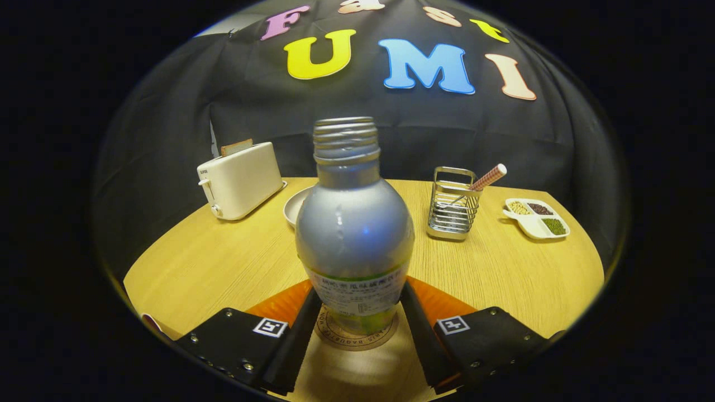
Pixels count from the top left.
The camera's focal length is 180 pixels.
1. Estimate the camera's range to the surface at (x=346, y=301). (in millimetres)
Around 87 mm.
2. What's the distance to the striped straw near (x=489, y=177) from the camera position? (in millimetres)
Roughly 167 mm from the viewpoint.
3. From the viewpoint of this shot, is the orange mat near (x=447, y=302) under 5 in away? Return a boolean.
true
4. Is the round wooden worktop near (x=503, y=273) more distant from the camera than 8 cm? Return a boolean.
true
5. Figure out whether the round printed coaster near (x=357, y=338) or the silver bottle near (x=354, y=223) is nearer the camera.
The silver bottle sits closer.
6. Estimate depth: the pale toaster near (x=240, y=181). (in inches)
13.3 in, roughly.
